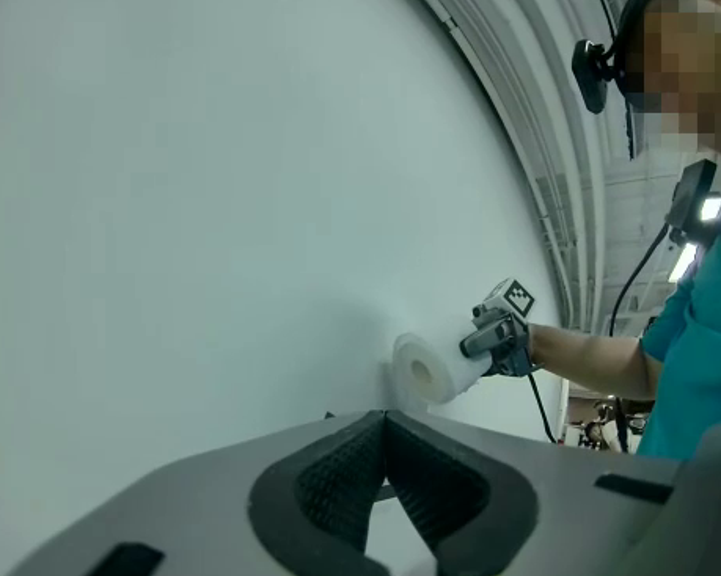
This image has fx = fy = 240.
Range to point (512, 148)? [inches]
50.9 inches
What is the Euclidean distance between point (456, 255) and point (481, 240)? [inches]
7.9 inches
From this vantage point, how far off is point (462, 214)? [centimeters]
60.7 centimeters
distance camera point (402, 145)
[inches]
17.9 inches
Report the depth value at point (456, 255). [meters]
0.561 meters
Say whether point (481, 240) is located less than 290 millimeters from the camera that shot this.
no
